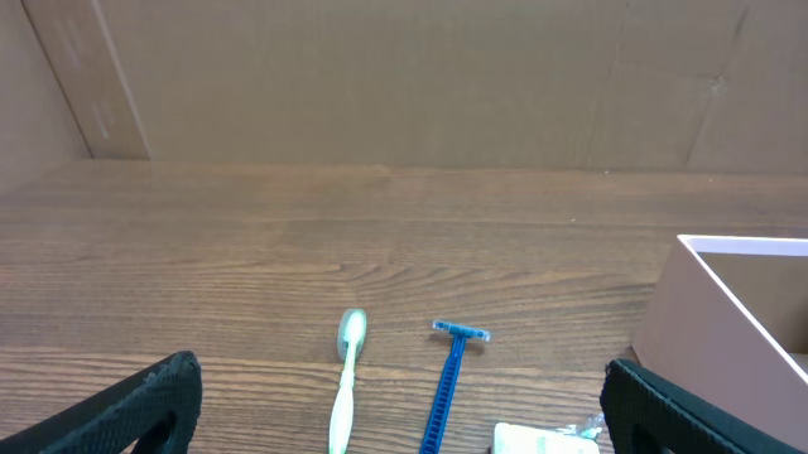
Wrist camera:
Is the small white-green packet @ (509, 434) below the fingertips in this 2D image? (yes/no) Yes.
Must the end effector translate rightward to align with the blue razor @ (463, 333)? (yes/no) Yes.
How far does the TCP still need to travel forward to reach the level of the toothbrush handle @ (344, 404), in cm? 11.2
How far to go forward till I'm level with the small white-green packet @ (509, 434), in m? 0.084
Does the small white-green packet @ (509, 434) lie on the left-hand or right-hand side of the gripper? right
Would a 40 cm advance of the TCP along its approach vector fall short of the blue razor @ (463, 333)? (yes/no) No.
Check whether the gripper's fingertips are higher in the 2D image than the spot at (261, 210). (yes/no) No.
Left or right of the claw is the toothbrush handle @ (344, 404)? left
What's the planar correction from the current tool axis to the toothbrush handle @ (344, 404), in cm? left by 3.8; down by 14.1
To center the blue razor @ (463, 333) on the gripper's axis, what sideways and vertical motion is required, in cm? right by 4.4; down by 13.5
